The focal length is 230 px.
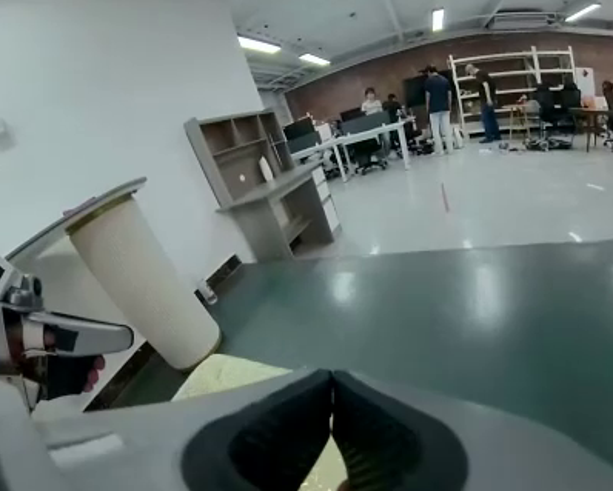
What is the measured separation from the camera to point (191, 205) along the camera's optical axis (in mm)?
1448

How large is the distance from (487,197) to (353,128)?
2.49m

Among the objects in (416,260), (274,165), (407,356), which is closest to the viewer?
(407,356)

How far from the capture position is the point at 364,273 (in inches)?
41.43

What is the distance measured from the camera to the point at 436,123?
12.024 ft

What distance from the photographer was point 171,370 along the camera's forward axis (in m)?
0.97

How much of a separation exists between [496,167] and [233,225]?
132.96 inches

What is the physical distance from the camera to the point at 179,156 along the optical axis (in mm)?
1387

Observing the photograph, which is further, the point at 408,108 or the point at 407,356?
the point at 408,108

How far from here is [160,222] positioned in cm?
127.3

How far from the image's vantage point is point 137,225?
773 mm

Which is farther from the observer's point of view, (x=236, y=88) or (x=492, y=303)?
(x=236, y=88)

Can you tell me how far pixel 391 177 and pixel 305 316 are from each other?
10.483 ft

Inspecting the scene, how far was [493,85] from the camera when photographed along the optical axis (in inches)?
132.33

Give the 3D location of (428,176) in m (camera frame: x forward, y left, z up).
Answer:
(3.006, -1.732, 1.015)

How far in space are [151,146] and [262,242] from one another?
3.107ft

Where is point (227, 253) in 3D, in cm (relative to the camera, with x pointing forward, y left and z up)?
(165.7, 57.2, -5.3)

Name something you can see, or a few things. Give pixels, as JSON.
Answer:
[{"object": "cushion", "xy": [247, 379]}]
